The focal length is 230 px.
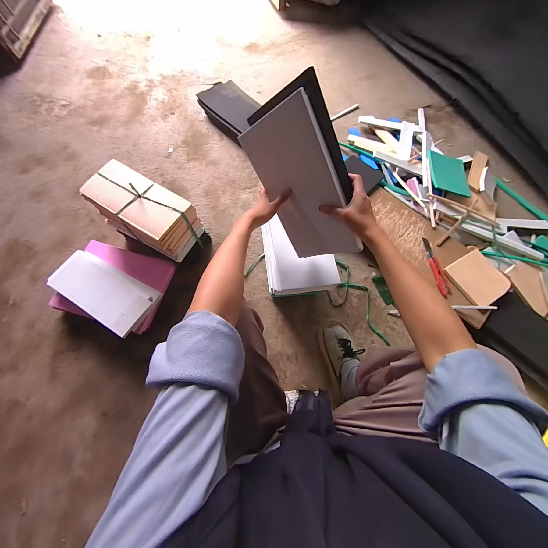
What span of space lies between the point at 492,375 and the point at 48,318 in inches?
41.38

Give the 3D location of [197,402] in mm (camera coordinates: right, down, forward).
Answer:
(-66, 111, 199)

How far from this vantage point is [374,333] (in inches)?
29.16

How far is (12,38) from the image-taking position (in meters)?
1.136

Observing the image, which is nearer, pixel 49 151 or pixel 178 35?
pixel 49 151

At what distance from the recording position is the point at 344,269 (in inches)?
31.59

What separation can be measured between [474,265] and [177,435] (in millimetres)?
917

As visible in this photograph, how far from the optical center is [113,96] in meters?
1.113

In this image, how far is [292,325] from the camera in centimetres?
74.4

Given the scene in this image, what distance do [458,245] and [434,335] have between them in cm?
64.3

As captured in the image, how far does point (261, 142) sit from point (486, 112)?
1350 mm

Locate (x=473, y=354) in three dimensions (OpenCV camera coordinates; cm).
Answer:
(22.3, 9.0, 25.8)

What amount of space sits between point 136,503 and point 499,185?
142.7 centimetres

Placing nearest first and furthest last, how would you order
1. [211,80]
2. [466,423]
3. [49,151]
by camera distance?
[466,423], [49,151], [211,80]

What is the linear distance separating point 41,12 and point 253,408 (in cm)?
230.7

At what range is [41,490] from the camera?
1.868 ft

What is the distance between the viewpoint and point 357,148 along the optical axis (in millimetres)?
963

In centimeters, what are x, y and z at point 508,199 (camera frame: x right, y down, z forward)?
(97.6, -31.1, 95.9)

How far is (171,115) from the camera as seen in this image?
107.5cm

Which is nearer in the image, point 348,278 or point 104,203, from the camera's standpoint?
point 104,203

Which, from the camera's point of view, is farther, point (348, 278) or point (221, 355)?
point (348, 278)

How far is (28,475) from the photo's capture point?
563 millimetres

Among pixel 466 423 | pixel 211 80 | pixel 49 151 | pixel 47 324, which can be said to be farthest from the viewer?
pixel 211 80
